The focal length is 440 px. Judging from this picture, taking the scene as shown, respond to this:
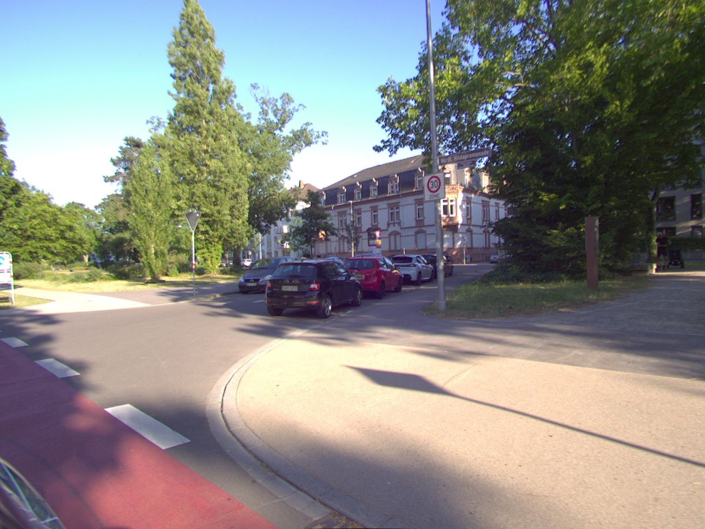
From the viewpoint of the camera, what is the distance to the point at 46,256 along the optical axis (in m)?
51.1

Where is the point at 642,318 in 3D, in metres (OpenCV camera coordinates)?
(4.82, 0.88, 7.21)

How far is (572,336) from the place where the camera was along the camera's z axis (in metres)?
6.40

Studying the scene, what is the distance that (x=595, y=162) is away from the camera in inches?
554

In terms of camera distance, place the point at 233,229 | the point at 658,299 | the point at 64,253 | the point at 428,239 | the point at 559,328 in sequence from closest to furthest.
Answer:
the point at 559,328 → the point at 658,299 → the point at 233,229 → the point at 428,239 → the point at 64,253

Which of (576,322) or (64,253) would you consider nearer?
(576,322)

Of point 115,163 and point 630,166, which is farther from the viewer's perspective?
point 115,163

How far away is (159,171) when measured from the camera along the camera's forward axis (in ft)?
87.6

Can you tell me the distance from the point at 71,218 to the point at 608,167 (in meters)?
60.6

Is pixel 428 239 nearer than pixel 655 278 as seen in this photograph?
No

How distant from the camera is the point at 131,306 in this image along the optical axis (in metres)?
15.8

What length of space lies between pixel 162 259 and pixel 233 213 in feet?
24.9

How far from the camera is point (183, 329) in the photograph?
30.9 ft

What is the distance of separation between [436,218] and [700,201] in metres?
26.1

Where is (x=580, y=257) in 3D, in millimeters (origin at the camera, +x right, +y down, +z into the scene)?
(7739, -231, 14772)

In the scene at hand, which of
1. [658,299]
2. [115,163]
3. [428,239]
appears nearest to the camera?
[658,299]

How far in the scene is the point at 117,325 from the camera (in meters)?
10.3

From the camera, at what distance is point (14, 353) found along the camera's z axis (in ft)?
23.5

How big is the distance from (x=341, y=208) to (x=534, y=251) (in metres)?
53.8

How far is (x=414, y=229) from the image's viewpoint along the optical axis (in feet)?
187

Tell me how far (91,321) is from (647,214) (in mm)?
18258

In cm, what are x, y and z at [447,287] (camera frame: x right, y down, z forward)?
(386, 90, 1770)

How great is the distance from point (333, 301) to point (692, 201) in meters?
43.8
